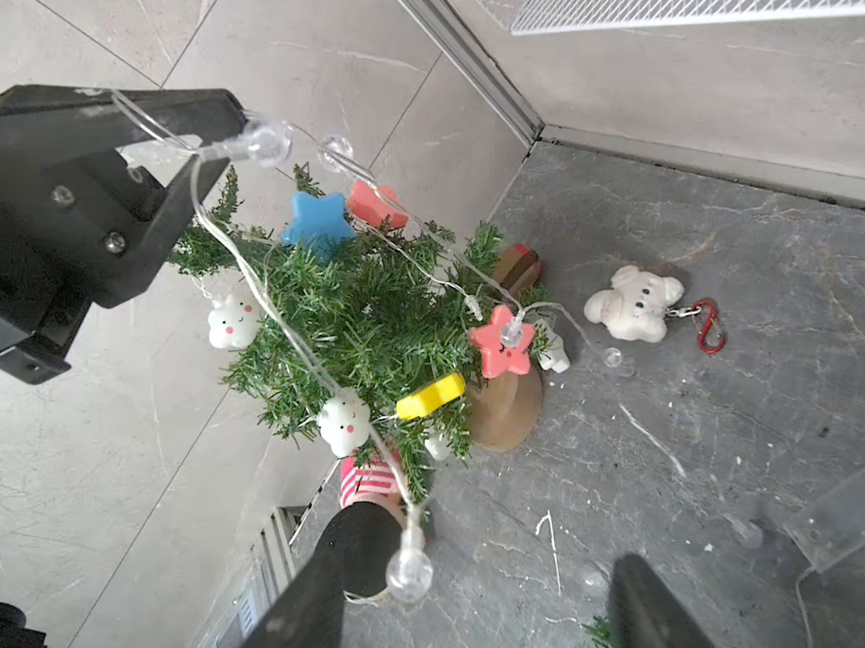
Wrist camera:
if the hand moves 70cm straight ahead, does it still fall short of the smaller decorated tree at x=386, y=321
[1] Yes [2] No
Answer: [2] No
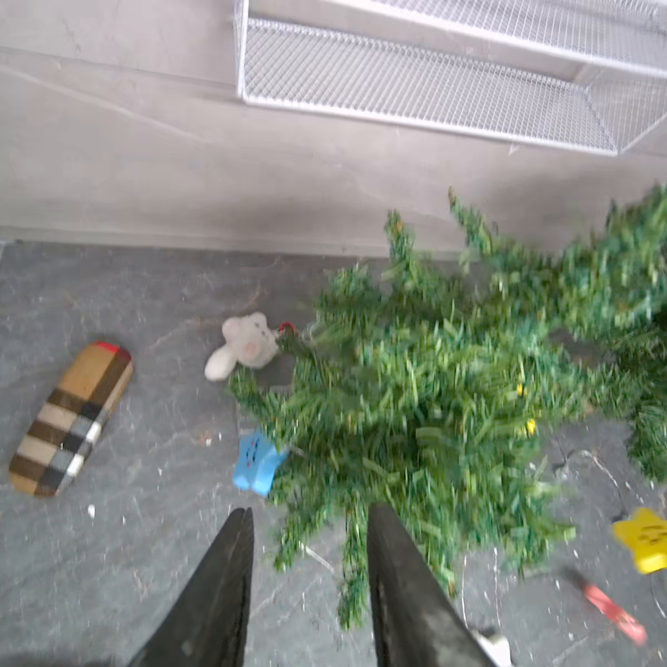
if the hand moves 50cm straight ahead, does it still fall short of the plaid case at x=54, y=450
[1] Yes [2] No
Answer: [2] No
